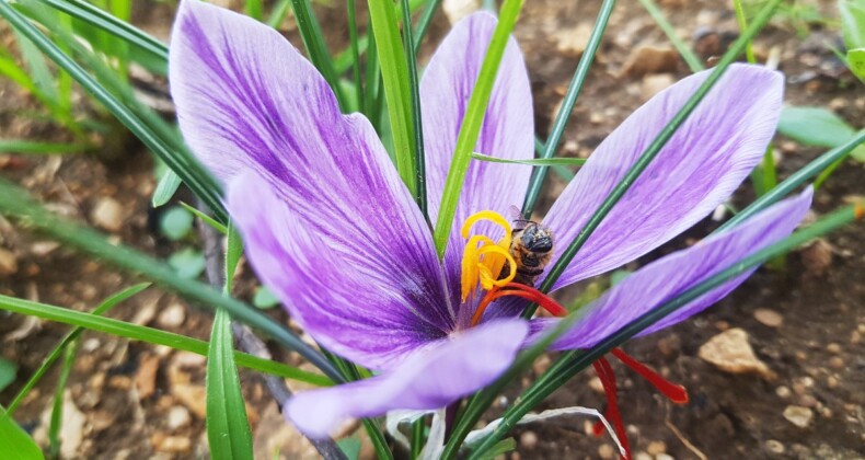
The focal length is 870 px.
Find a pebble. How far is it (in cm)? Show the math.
Pixel: (734, 354)
Edge pixels: (706, 342), (773, 372)
Size in the image = sqrt((773 - 706)**2 + (372 - 342)**2) = 73 px
Physical size ~ 1.3 cm
Distance from the camera = focal length * physical size / size in the image = 870 * 1.3 / 73 = 15.5 cm
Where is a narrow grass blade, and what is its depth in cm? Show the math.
Pixel: (70, 340)
Edge pixels: (7, 410), (149, 283)
Size in the image = sqrt((149 - 7)**2 + (410 - 283)**2) = 191 px
Physical size ~ 2.6 cm
Distance from the camera = focal length * physical size / size in the image = 870 * 2.6 / 191 = 11.8 cm
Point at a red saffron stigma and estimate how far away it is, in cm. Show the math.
Pixel: (521, 294)
Edge pixels: (481, 300), (566, 309)
Size in the image = sqrt((566 - 481)**2 + (309 - 300)**2) = 85 px
Physical size ~ 1.1 cm
Distance from the camera = focal length * physical size / size in the image = 870 * 1.1 / 85 = 11.3 cm
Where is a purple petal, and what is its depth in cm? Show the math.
Pixel: (493, 136)
Edge pixels: (456, 296), (477, 13)
Size in the image = sqrt((477 - 456)**2 + (296 - 13)**2) = 284 px
Physical size ~ 4.2 cm
Distance from the camera = focal length * physical size / size in the image = 870 * 4.2 / 284 = 12.9 cm
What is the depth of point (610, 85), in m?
0.21
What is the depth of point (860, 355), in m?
0.15
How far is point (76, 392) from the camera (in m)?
0.17
